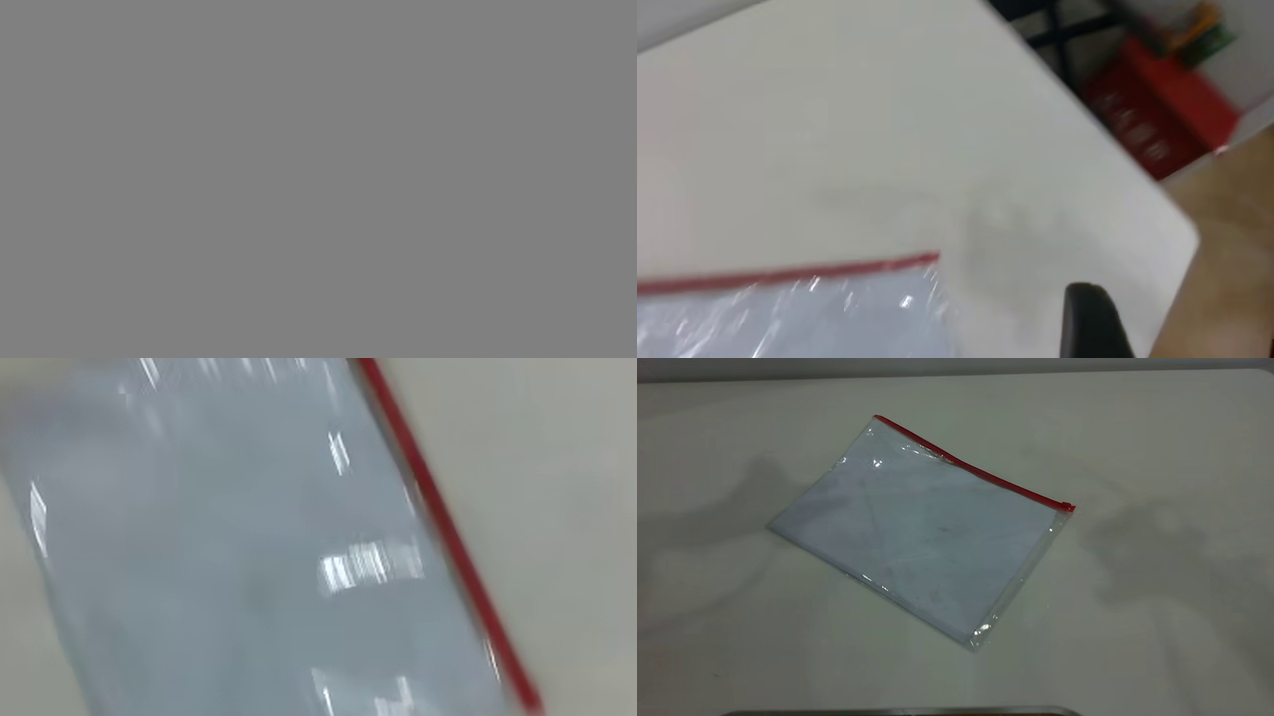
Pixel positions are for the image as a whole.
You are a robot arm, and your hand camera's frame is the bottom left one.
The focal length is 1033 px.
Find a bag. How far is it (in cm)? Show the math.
Position in the image: (239, 569)
Edges: (64, 645), (428, 468)
Apparent size = sqrt((428 - 64)^2 + (645 - 468)^2) = 405 px
True size: about 22.4 cm
Distance = focal length * true size / apparent size = 1033 * 22.4 / 405 = 57.1 cm
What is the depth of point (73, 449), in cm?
59.9
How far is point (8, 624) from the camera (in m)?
0.587
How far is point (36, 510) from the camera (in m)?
0.597
